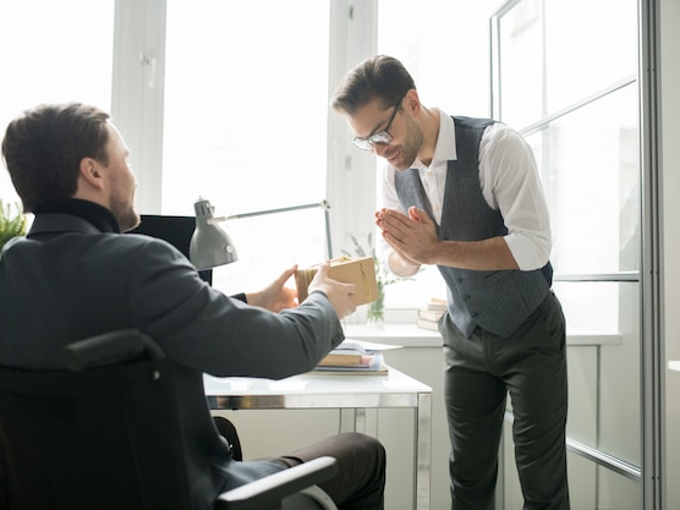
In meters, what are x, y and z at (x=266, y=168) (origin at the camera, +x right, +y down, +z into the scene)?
(-0.33, -0.39, 2.96)

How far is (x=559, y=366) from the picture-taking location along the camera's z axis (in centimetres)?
181

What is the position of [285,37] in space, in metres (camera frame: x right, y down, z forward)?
(-0.25, -0.99, 3.00)

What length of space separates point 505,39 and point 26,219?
6.34ft

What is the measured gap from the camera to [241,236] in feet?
9.64

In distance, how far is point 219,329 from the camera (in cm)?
98

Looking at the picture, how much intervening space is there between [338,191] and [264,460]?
71.6 inches

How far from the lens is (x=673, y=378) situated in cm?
262

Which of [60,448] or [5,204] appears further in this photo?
[5,204]

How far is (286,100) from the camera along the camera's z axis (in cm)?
299

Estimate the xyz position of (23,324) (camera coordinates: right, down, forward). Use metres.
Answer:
(-0.46, 0.10, 0.95)

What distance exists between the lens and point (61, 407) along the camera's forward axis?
89 centimetres

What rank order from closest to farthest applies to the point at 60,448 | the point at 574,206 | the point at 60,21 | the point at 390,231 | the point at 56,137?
1. the point at 60,448
2. the point at 56,137
3. the point at 390,231
4. the point at 574,206
5. the point at 60,21

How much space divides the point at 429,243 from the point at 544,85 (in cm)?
109

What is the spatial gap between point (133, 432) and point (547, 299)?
4.23 ft

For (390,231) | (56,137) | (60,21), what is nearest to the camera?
(56,137)

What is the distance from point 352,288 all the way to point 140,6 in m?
2.11

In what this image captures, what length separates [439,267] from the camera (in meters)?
1.94

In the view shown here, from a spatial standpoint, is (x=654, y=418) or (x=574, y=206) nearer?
(x=654, y=418)

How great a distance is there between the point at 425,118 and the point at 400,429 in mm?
1356

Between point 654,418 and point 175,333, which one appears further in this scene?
point 654,418

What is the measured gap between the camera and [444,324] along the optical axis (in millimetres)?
2040

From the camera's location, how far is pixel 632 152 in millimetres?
1932
